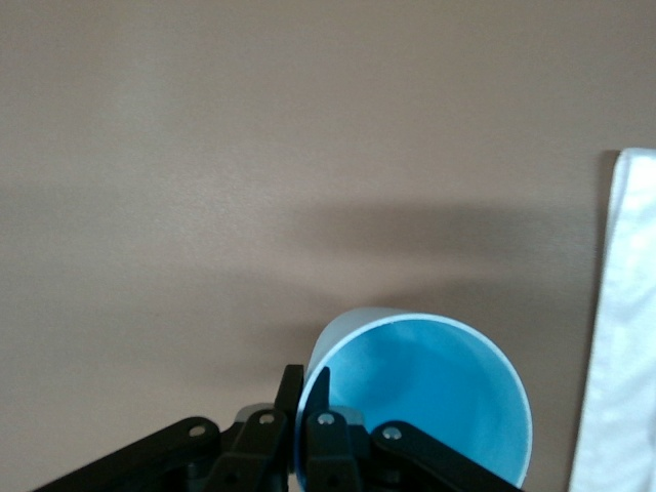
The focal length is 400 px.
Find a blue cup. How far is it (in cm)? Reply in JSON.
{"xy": [420, 369], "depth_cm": 19.6}
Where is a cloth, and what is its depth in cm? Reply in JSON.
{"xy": [616, 448], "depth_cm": 24.2}
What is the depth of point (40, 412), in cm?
25.7
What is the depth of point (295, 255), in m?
0.244
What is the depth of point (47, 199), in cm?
24.7
